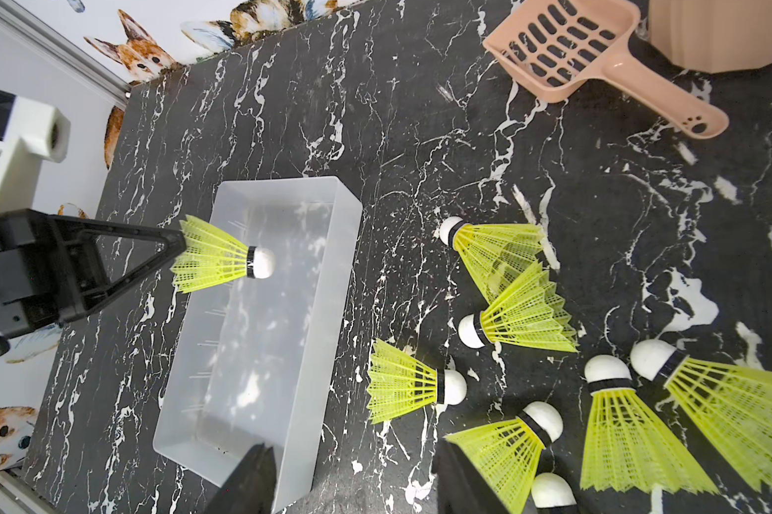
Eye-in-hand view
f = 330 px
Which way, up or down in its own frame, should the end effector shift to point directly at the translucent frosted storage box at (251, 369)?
Down.
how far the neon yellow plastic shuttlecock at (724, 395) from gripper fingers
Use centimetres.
23.1 centimetres.
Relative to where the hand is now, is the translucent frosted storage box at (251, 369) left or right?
Left.
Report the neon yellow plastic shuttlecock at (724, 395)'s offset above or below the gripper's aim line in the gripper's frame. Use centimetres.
Down: 5.6 centimetres.
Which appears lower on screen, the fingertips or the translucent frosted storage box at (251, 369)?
The fingertips.
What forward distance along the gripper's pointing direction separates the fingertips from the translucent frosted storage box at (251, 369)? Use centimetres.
23.8 centimetres.
